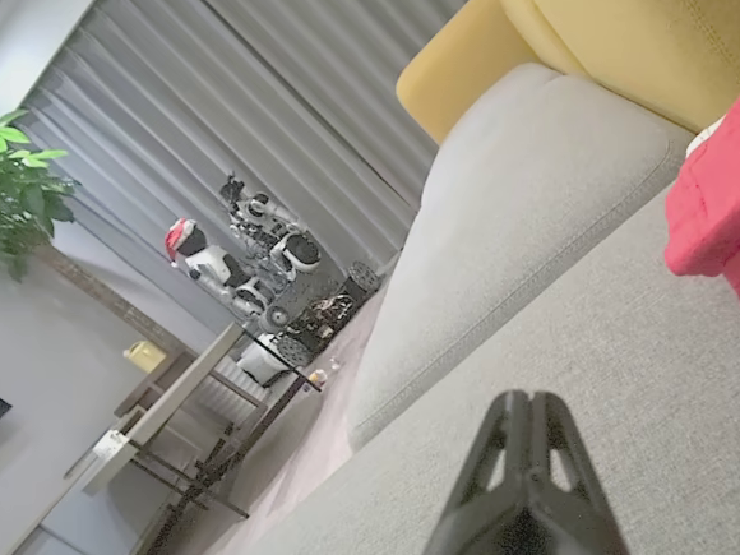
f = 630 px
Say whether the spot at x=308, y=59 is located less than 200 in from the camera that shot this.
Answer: Yes.
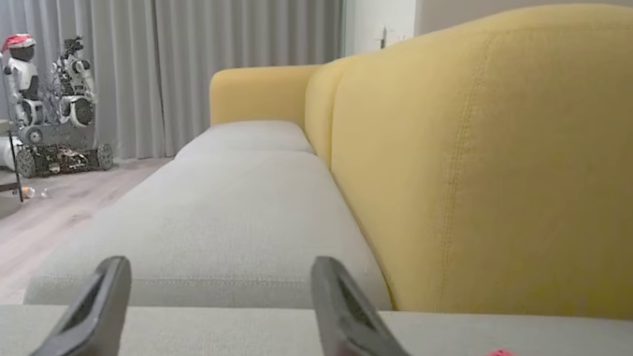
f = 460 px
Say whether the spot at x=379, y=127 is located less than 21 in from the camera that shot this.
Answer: No.
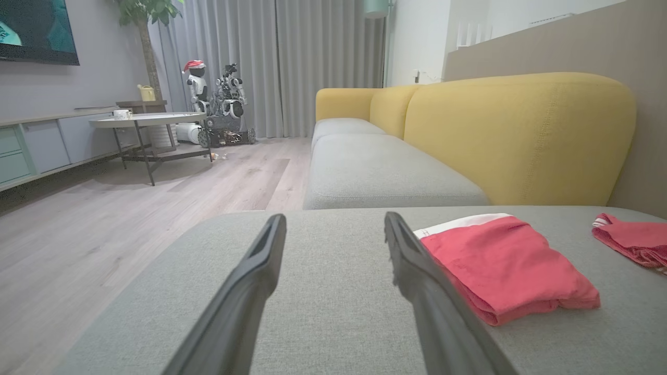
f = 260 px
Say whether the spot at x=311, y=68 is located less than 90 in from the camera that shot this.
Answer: No.
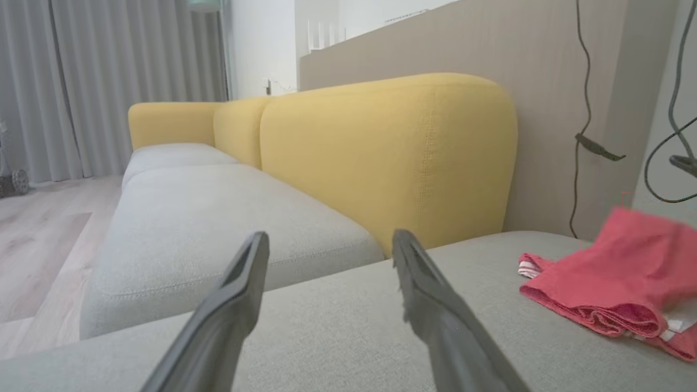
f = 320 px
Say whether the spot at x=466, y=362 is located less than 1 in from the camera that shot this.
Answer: No.
